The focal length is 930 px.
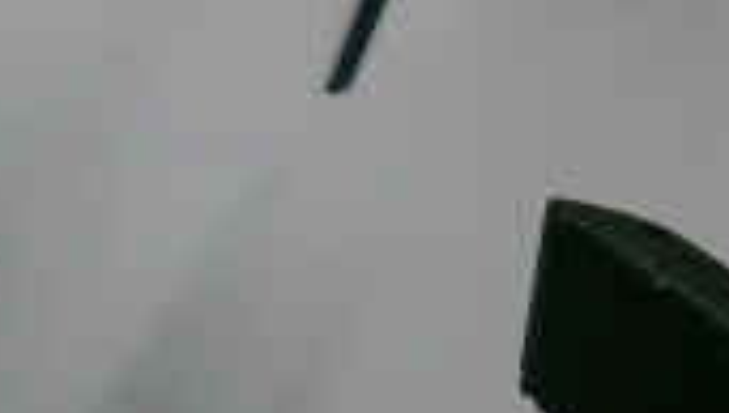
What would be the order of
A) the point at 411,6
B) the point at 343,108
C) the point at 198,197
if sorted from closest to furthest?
1. the point at 198,197
2. the point at 343,108
3. the point at 411,6

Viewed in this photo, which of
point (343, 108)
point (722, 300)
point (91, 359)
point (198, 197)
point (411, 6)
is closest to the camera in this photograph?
point (722, 300)

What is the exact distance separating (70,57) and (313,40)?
0.067 m

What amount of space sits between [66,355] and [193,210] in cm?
4.8

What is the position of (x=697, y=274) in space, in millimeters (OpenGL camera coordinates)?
(29, -6, -91)

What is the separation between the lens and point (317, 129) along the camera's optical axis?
0.245 metres

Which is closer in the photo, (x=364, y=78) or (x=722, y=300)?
(x=722, y=300)

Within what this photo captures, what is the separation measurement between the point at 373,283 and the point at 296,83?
0.060m

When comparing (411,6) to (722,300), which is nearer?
(722,300)

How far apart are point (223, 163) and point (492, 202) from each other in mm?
69

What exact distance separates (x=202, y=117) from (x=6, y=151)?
51mm

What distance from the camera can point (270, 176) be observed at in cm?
23.4

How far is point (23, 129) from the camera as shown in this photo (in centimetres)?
22.0

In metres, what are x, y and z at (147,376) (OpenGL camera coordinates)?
(-0.048, -0.038, -0.200)

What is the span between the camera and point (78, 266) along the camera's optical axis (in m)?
0.207

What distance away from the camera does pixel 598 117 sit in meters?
0.272

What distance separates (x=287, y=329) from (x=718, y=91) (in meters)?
0.149

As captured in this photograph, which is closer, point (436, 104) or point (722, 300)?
point (722, 300)

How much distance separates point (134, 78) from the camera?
23.7cm

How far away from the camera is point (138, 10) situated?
0.814 ft

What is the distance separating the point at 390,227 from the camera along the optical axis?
23.6 centimetres

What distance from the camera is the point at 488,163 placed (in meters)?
0.254

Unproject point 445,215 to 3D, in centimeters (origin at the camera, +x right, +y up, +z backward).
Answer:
(1.9, -0.2, -24.3)
